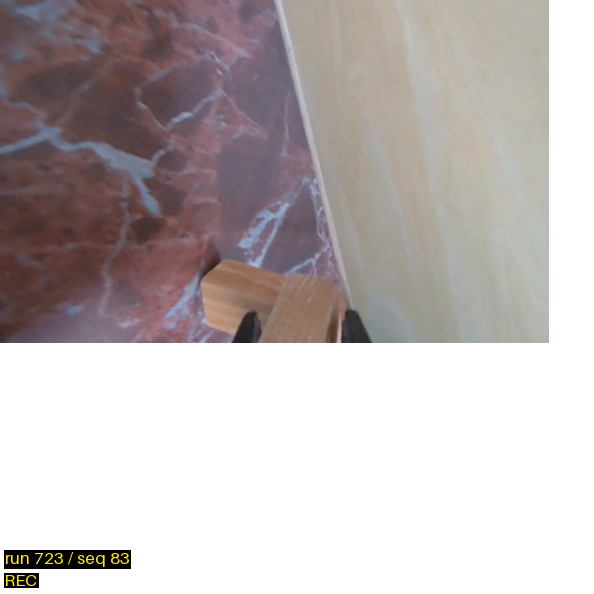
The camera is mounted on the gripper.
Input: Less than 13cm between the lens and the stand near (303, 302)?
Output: Yep.
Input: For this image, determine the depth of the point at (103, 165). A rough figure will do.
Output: Looks like 10cm.
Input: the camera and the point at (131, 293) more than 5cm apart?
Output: Yep.
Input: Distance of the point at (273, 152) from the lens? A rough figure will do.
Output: Close to 14cm.
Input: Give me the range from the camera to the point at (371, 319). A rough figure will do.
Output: Somewhere near 19cm.
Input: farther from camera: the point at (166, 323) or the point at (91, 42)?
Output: The point at (166, 323) is more distant.
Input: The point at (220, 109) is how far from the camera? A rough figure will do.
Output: Roughly 12cm.
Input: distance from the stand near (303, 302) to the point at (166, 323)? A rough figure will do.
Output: About 6cm, straight-line.
